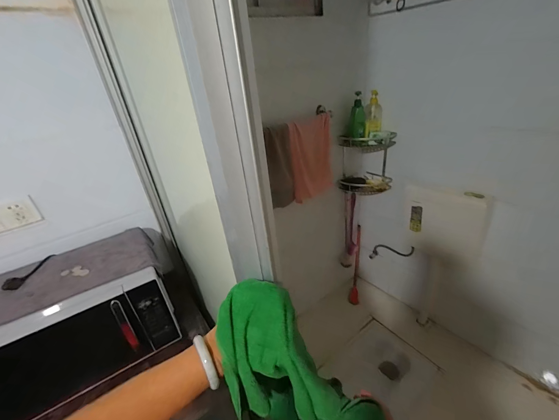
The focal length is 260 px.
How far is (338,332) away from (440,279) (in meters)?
0.724

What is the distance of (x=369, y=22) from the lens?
4.083 ft

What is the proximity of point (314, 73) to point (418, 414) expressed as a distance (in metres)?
1.854

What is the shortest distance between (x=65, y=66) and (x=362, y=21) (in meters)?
1.204

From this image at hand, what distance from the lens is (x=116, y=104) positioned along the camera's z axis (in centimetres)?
78.9

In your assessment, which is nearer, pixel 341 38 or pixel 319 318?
pixel 341 38

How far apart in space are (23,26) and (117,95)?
0.826 feet

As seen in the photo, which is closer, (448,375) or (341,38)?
(341,38)

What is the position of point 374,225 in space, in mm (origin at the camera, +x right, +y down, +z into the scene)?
(611, 96, 1694)

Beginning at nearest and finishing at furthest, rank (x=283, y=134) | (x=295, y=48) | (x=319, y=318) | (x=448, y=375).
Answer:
(x=283, y=134) → (x=295, y=48) → (x=448, y=375) → (x=319, y=318)

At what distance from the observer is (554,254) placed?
4.024 ft

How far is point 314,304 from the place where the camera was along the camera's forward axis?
71.74 inches

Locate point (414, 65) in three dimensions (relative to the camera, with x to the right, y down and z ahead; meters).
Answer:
(0.631, -0.673, 1.238)

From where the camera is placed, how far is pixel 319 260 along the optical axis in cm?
178.1

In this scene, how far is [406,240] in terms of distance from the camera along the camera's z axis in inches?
61.98

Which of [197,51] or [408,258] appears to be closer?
[197,51]

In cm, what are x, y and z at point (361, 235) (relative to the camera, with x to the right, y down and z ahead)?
(55.7, 17.4, 180.4)

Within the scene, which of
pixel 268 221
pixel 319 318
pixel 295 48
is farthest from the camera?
pixel 319 318

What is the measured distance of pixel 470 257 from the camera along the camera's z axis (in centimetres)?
128.4

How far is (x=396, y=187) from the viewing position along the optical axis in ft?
4.949

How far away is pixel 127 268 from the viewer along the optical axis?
2.329 ft

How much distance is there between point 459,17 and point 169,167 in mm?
1279

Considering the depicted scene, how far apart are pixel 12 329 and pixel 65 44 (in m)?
0.742
